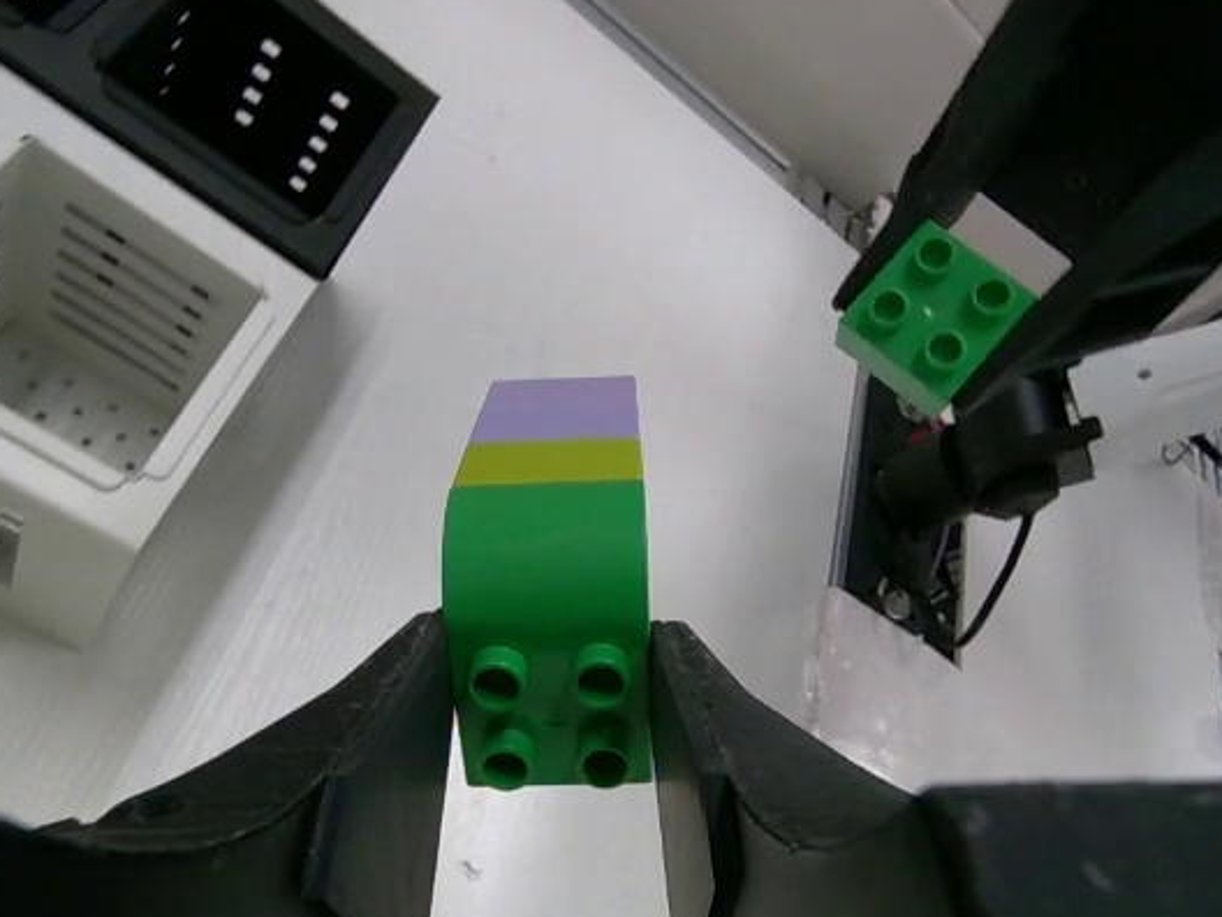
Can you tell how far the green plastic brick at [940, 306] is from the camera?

8.1 inches

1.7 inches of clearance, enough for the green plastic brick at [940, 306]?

yes

